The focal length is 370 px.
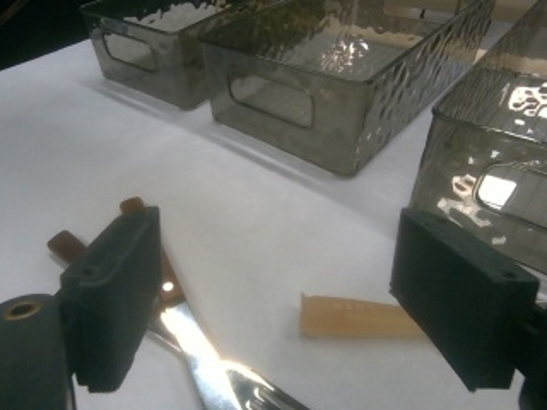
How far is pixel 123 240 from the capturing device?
7.8 cm

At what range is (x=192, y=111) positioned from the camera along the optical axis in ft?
1.191

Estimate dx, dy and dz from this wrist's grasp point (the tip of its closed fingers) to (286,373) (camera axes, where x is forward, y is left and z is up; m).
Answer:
(0.068, -0.006, -0.075)

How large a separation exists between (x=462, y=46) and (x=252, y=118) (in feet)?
0.693

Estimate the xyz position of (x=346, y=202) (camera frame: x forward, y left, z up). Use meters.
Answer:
(0.266, -0.050, 0.002)

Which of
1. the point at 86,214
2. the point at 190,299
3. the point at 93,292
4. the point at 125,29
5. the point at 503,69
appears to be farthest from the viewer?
the point at 125,29

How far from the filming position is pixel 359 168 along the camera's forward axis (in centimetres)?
28.6

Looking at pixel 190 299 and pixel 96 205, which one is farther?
pixel 96 205

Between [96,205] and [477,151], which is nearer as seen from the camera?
[477,151]

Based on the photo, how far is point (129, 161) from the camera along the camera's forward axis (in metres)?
0.308

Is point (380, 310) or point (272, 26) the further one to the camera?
point (272, 26)

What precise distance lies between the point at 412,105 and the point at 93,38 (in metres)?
0.334

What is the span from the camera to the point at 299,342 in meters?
0.192

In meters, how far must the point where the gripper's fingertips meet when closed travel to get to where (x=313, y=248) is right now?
0.128

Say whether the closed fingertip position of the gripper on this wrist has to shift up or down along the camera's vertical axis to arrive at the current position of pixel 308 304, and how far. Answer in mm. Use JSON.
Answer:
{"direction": "down", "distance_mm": 45}

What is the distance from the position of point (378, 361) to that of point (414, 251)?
11.3cm

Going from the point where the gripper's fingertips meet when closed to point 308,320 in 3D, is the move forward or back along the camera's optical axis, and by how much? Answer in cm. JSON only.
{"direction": "forward", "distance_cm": 7.7}

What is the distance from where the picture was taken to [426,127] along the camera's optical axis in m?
0.331

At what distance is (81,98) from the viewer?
1.294 ft

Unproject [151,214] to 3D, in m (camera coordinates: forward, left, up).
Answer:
(0.091, 0.031, -0.002)

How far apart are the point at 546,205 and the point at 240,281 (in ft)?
0.662

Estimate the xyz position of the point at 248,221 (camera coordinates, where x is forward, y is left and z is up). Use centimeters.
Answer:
(25.5, 1.7, -1.1)

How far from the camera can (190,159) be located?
30.7 centimetres

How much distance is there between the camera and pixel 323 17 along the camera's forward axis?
0.424m

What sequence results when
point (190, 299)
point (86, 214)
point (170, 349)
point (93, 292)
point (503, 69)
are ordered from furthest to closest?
1. point (503, 69)
2. point (86, 214)
3. point (190, 299)
4. point (170, 349)
5. point (93, 292)

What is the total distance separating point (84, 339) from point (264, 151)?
10.19 inches

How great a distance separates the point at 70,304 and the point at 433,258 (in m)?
0.076
